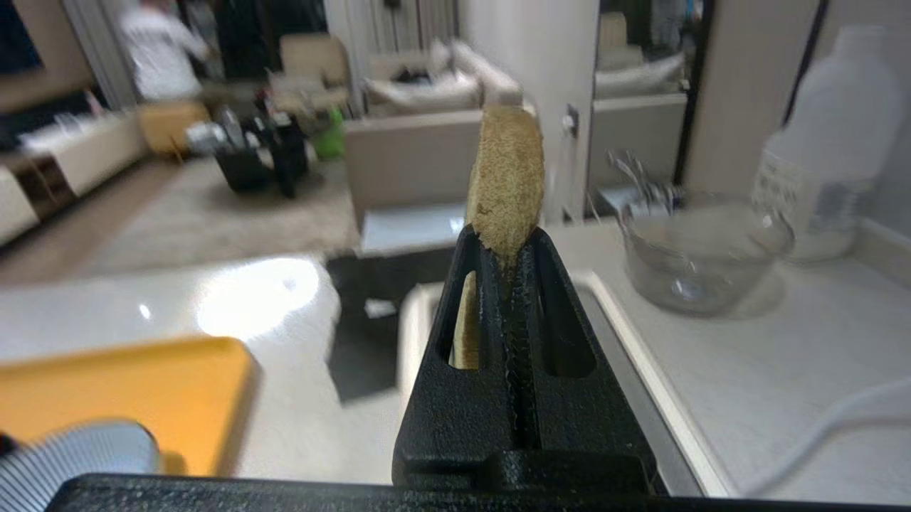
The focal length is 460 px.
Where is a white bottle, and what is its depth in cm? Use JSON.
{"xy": [829, 141], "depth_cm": 50.2}
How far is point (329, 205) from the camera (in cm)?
274.4
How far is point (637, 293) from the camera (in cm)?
53.4
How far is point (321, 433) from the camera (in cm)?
37.7
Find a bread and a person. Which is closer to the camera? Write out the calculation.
Bread: pixel (507, 170), depth ≈ 12.0 cm
Person: pixel (160, 49), depth ≈ 320.3 cm
Comparison: 12.0 < 320.3
Closer to the camera: bread
